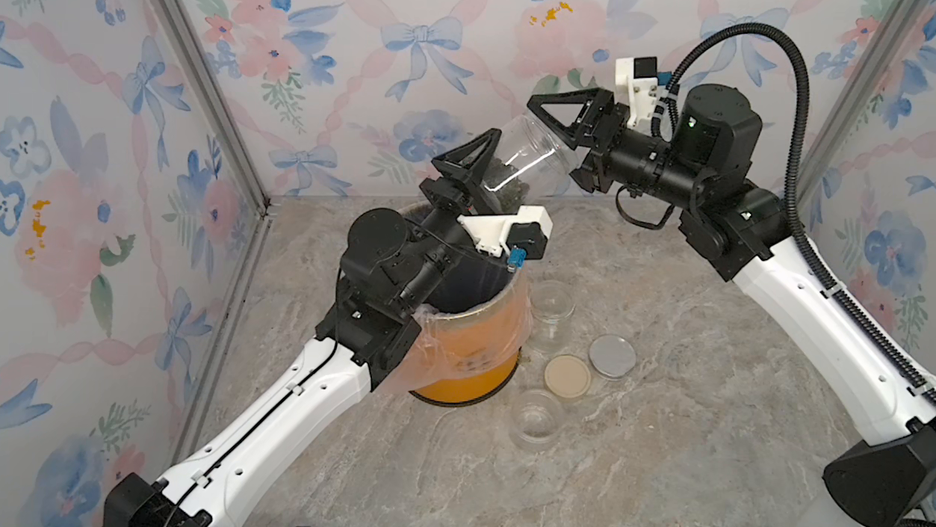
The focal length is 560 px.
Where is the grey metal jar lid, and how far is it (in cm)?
(609, 356), 99.2 cm
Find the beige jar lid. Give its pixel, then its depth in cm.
(568, 375), 95.8 cm
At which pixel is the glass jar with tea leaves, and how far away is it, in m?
(554, 309), 0.930 m
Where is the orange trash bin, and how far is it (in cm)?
(475, 388), 94.0 cm
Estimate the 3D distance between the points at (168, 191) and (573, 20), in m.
0.748
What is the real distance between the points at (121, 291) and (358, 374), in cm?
49.6
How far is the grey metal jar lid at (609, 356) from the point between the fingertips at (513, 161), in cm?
49.0
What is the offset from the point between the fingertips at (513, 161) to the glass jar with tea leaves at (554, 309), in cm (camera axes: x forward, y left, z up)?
29.3, -7.8, -19.6
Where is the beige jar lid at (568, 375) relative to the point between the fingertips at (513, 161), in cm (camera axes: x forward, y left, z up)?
32.2, -10.4, -31.2
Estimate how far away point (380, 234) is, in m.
0.506
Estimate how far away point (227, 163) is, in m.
1.137
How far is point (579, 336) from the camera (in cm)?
102.3
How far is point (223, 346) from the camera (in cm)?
103.0
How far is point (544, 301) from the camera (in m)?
0.936
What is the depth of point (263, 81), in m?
1.041
